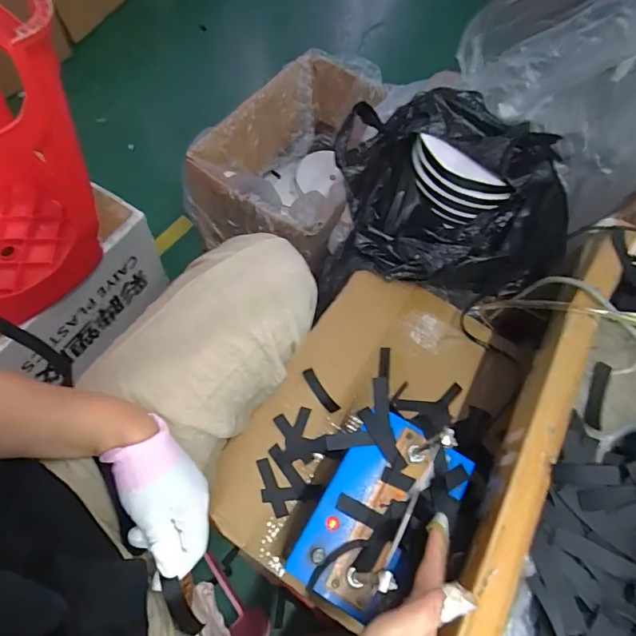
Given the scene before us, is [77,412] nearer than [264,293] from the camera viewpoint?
Yes

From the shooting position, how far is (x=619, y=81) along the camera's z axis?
538mm

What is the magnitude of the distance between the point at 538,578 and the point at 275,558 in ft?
0.89

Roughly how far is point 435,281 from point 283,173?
28.93 inches

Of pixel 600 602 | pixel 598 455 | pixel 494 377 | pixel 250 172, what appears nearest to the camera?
pixel 600 602

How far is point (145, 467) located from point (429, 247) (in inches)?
18.30

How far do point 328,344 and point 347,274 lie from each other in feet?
0.42

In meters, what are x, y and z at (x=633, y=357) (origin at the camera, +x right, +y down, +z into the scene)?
(0.314, 0.039, 0.446)

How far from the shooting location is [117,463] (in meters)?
0.36

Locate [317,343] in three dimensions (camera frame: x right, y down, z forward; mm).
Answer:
(-1, 35, 623)

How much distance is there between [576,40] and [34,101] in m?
0.59

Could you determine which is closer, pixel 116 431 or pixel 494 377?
pixel 116 431

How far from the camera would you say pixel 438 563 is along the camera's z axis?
13.74 inches

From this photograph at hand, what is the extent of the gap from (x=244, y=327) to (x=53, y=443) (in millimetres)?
187

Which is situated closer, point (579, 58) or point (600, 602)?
point (600, 602)

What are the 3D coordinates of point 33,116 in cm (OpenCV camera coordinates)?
(-32.5, -23.0, 51.1)

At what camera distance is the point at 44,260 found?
31.85 inches

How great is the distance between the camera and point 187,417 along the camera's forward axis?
42.8 cm

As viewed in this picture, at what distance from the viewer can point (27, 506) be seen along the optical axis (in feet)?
1.05

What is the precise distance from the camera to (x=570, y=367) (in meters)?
0.40

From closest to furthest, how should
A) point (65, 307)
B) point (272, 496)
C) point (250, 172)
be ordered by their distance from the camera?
point (272, 496)
point (65, 307)
point (250, 172)

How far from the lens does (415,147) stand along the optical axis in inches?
27.56

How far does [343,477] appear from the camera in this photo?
432 millimetres
